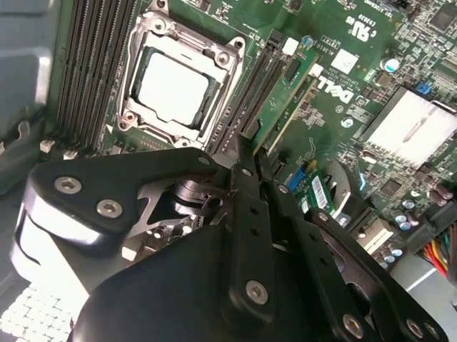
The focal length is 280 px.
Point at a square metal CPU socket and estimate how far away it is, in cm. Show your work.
Position in the image: (184, 75)
Endpoints: (160, 139), (194, 30)
Apparent size = sqrt((194 - 160)^2 + (139 - 30)^2) = 114 px
Physical size: about 8.2 cm
Distance from the camera = focal length * physical size / apparent size = 280 * 8.2 / 114 = 20.1 cm
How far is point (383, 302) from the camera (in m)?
0.089
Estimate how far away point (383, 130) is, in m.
0.186
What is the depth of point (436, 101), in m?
0.182
